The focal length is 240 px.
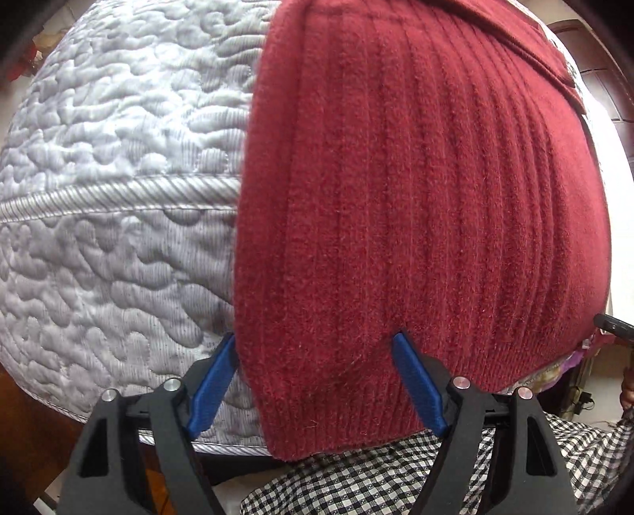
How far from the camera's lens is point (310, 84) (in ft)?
0.296

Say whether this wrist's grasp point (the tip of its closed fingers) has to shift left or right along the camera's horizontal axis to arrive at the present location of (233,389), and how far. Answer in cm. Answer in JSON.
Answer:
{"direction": "left", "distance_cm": 4.3}

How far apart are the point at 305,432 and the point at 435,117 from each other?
0.181 m

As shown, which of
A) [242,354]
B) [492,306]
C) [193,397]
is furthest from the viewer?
[492,306]

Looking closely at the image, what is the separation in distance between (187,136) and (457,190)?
0.463ft

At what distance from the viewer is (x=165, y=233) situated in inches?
3.85

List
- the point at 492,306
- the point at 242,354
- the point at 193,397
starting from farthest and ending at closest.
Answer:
the point at 492,306
the point at 242,354
the point at 193,397

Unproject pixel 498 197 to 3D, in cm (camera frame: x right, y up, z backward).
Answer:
(11.0, 4.4, -11.2)

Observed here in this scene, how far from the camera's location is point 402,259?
10.7 centimetres

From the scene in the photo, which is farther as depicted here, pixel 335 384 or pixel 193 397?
pixel 335 384

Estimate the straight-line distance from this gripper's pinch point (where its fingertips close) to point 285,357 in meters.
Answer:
0.033

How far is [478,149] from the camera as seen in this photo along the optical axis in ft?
0.349

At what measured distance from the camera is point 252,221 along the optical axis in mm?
92

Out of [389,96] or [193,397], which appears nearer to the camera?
[193,397]

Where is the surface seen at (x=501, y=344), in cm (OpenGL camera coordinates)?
(12.9, -5.2, -12.7)

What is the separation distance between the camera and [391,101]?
0.319 feet

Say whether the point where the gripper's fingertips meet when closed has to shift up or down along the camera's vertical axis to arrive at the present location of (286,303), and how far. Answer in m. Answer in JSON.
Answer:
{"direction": "up", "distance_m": 0.021}

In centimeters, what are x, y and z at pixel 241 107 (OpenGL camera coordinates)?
(-3.8, 8.3, -10.0)

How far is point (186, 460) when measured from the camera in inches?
1.49

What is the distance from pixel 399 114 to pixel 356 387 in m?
0.138

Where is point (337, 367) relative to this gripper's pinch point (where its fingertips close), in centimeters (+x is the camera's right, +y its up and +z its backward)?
(1.0, -1.1, 2.4)

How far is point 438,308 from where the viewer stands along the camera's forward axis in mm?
113

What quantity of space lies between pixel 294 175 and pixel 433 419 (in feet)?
0.344

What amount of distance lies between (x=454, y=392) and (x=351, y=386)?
0.056 metres

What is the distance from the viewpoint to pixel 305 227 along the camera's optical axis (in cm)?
9.8

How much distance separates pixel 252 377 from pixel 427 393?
0.072 meters
